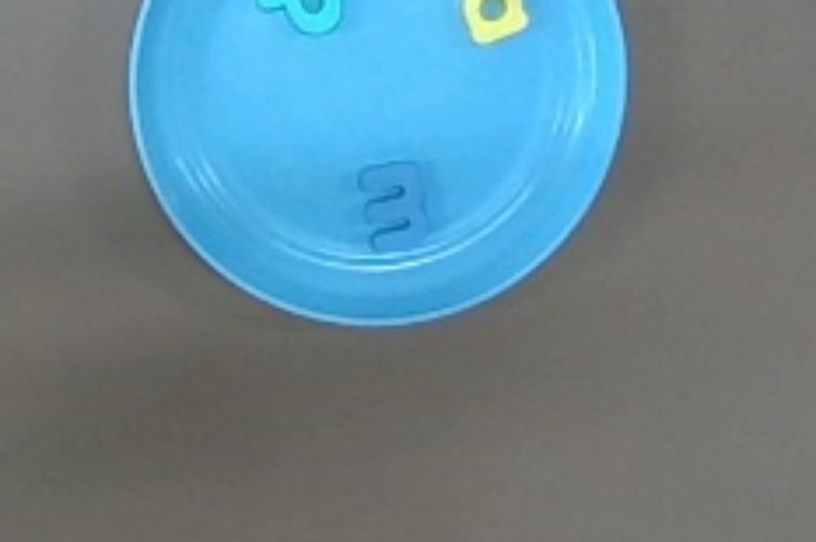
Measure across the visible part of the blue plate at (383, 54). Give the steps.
Real span ≈ 19.6 cm
Opposite edges: (131, 80), (625, 80)
Span in pixels = 625 - 131 = 494 px
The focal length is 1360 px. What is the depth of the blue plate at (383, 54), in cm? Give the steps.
Depth = focal length · real span / span in pixels = 1360 · 19.6 / 494 = 54.0 cm
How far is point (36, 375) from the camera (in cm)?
57.4
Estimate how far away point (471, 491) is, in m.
0.589
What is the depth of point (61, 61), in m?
0.556
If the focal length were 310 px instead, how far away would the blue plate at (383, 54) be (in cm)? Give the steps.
Depth = focal length · real span / span in pixels = 310 · 19.6 / 494 = 12.3 cm
